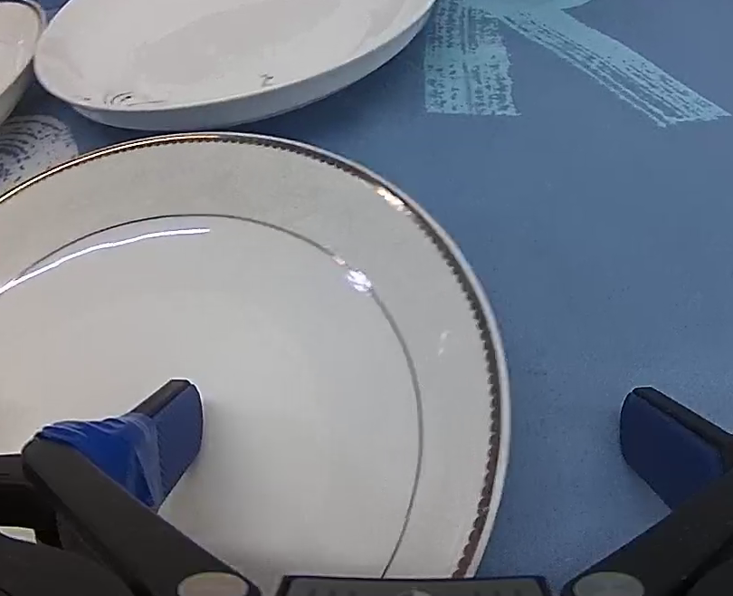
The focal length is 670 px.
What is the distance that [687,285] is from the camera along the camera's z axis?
0.578 feet

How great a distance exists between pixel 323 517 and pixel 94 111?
6.25 inches

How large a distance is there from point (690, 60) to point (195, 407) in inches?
9.26

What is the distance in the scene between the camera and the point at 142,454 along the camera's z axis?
0.107m

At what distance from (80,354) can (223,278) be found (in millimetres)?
46

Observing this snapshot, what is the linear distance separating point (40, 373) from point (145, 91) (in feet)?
0.457

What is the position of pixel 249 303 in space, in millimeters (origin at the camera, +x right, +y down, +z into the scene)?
(-31, 2, 178)

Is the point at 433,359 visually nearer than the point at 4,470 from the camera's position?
No

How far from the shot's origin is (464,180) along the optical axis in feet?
0.702

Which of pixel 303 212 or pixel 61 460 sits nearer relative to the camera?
pixel 61 460

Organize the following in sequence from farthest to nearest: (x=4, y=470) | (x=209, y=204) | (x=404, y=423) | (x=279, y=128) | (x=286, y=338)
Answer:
(x=279, y=128), (x=209, y=204), (x=286, y=338), (x=404, y=423), (x=4, y=470)

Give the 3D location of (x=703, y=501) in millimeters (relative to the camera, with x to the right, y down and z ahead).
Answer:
(40, 25, 72)

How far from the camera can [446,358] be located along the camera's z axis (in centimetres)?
14.7

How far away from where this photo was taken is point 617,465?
0.484ft

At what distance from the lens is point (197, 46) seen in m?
0.287

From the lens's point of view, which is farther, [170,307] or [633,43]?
[633,43]

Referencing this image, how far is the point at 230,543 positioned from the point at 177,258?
0.278ft

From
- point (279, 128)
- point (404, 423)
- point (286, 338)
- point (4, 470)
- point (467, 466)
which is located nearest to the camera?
point (4, 470)

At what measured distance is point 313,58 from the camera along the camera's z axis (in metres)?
0.263

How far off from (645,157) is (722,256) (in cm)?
4.9

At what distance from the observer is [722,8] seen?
274 millimetres

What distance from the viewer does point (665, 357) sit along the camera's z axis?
0.536 ft

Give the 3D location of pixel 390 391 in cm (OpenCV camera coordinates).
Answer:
(0.5, 2.2, 15.4)
